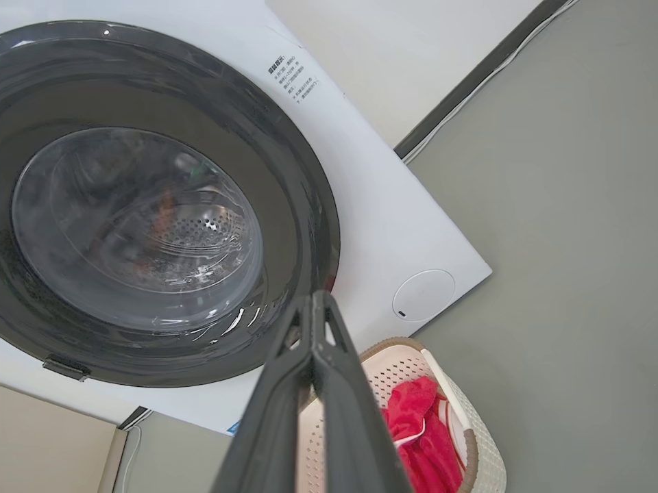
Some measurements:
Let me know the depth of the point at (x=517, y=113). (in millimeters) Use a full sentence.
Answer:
The depth of the point at (x=517, y=113) is 753 mm.
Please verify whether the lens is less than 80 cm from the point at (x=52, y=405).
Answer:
No.
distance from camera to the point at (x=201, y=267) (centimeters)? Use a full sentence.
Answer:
Looking through the camera, the point at (x=201, y=267) is about 49.3 cm away.
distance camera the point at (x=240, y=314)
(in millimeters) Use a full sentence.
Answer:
The point at (x=240, y=314) sits 498 mm from the camera.
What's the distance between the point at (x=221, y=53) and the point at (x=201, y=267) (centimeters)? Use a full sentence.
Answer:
The straight-line distance between the point at (x=221, y=53) and the point at (x=201, y=267) is 29.1 cm.
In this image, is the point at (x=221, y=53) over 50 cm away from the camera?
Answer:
No.
